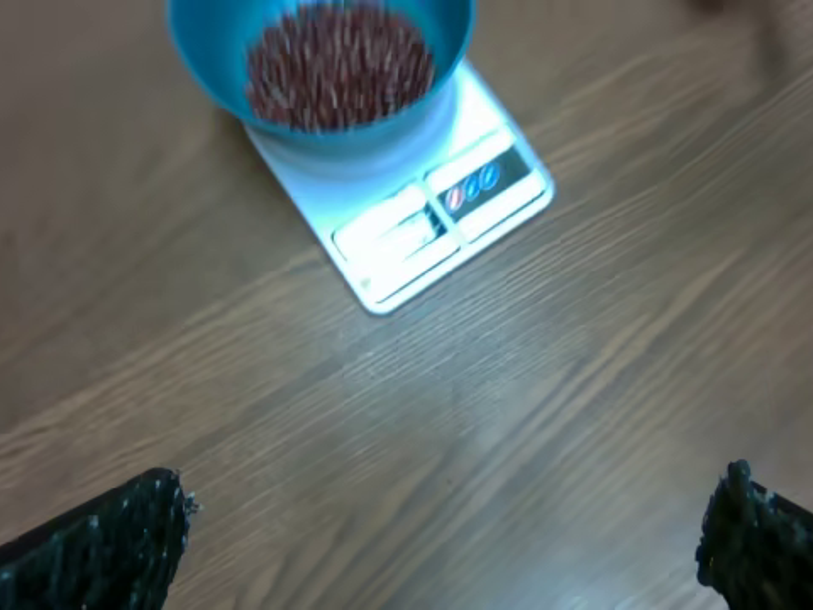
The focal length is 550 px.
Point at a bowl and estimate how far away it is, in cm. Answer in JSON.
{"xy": [217, 26], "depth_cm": 33.3}
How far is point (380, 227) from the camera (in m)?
0.362
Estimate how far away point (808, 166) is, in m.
0.412
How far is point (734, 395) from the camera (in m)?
0.376
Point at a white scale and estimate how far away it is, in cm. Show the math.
Position in the image: (409, 205)
Opposite edges: (311, 226), (496, 101)
Apparent size = sqrt((496 - 311)^2 + (226 - 101)^2) = 223 px
True size: about 15.4 cm
Distance = focal length * true size / apparent size = 550 * 15.4 / 223 = 38.0 cm
